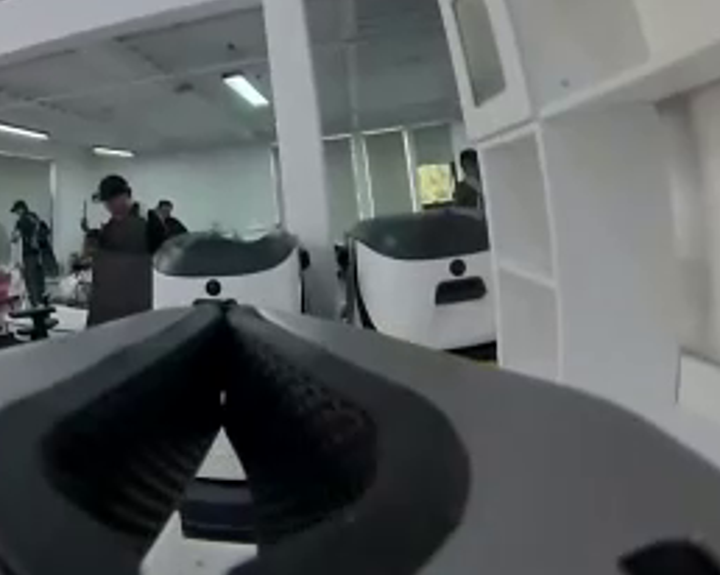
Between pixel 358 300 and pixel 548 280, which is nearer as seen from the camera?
pixel 548 280

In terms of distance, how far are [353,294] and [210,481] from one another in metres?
0.83

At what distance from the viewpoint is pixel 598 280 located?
67.8 cm

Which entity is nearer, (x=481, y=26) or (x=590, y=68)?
(x=590, y=68)

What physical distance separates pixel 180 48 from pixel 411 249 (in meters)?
2.80

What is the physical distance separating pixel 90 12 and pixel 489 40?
246.7 centimetres

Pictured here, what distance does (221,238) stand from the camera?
4.586ft

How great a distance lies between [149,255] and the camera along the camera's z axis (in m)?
1.86

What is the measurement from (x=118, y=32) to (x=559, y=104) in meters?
2.57

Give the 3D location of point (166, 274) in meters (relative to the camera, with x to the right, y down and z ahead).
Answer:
(-0.644, -0.010, 1.374)

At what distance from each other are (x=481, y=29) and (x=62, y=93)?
441.8 cm

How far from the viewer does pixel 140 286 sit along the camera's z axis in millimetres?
1837

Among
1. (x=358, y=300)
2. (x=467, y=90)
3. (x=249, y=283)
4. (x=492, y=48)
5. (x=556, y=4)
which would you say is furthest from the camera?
(x=358, y=300)

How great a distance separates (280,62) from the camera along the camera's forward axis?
188.4 cm

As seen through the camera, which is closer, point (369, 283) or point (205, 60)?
point (369, 283)

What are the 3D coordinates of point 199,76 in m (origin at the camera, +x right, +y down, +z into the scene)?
(-1.368, -1.785, 3.173)

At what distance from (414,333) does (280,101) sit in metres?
1.27

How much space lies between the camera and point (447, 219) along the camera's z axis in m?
1.43

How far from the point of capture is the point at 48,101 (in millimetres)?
3473

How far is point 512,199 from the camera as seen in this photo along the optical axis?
2.922 feet

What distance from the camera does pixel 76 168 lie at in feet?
16.21

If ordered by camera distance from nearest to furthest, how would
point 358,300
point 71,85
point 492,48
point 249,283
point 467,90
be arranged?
point 492,48 → point 467,90 → point 249,283 → point 358,300 → point 71,85

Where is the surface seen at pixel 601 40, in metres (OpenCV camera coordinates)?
(0.424, -0.355, 0.607)
